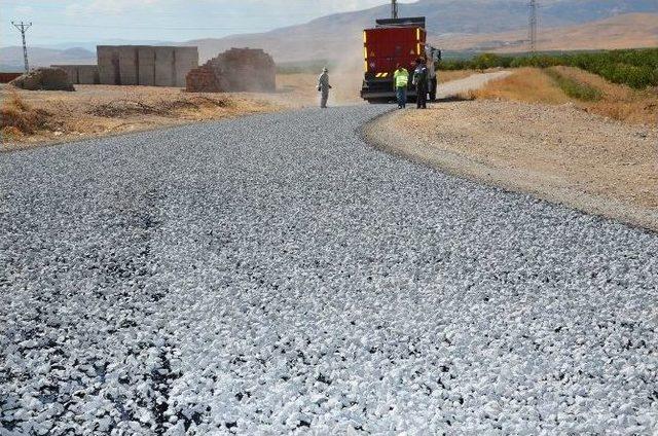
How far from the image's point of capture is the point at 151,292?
23.5 ft

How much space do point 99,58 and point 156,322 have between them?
160 feet

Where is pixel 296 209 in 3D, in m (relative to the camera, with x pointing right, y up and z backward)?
(-0.51, 0.14, -10.91)

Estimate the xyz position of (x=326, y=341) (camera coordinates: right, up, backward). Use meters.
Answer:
(-0.02, -1.04, -5.86)

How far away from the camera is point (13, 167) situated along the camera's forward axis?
1474cm

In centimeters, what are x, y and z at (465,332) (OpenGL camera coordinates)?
(118, -99, -602)

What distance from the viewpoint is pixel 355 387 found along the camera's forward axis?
5066mm

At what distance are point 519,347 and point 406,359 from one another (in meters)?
0.98

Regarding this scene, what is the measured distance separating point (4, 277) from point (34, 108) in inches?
733

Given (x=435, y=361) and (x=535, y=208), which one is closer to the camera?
(x=435, y=361)

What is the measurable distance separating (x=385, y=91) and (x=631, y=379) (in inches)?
1076

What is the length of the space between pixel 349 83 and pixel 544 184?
120ft

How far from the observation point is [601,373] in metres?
5.24

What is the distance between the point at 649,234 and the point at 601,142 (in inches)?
389

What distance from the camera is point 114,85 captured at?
49.7m

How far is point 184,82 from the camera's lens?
167ft

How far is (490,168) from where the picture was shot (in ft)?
47.8

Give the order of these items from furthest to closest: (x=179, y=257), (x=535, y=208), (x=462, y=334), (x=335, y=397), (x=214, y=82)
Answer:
(x=214, y=82), (x=535, y=208), (x=179, y=257), (x=462, y=334), (x=335, y=397)

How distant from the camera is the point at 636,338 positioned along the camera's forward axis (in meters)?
5.88

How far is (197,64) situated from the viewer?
51.8 m

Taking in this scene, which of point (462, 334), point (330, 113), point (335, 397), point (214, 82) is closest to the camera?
point (335, 397)

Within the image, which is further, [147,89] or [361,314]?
[147,89]
